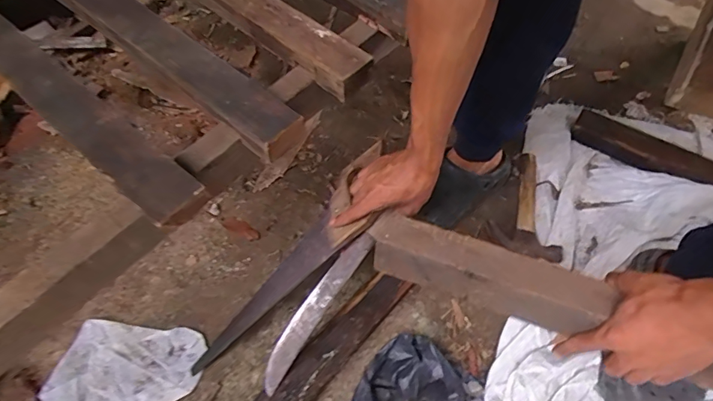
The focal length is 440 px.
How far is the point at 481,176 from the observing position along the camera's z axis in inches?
29.73

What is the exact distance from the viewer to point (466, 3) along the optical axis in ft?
1.226

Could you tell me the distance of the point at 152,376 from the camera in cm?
65.2

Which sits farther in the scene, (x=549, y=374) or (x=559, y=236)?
(x=559, y=236)

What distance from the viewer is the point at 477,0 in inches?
14.62

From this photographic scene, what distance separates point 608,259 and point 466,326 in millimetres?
248

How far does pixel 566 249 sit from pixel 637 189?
0.626ft

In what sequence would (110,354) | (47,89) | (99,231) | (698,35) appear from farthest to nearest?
1. (698,35)
2. (110,354)
3. (47,89)
4. (99,231)

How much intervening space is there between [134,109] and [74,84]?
0.388 m

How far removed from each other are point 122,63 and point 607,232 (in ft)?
3.458

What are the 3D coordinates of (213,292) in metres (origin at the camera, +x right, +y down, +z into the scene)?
(-0.230, 0.148, 0.723)

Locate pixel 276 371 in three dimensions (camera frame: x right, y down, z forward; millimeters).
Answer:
(-108, 231, 602)

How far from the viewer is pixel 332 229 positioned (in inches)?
23.76

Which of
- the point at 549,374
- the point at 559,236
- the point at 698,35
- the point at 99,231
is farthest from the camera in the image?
the point at 698,35

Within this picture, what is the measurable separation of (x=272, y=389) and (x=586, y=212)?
0.607 m

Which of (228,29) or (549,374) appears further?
(228,29)

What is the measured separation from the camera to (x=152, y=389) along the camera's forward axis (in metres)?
0.642

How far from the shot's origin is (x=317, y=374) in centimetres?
61.3

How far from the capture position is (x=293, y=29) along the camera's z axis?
58.8 centimetres

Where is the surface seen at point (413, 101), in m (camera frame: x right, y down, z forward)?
(0.062, -0.107, 0.472)

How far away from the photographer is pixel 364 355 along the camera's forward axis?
0.665m

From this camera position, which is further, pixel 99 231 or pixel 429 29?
pixel 99 231

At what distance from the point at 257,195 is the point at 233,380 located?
1.055ft
